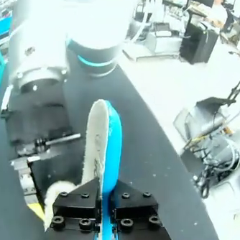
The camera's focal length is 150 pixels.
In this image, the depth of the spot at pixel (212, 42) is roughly 67.0 inches.
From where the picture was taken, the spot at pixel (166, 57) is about 75.8 inches away.
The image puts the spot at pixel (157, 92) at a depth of 58.5 inches.
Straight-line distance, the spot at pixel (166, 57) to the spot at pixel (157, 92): 30.9 inches.
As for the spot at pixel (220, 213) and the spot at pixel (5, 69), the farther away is the spot at pixel (220, 213).
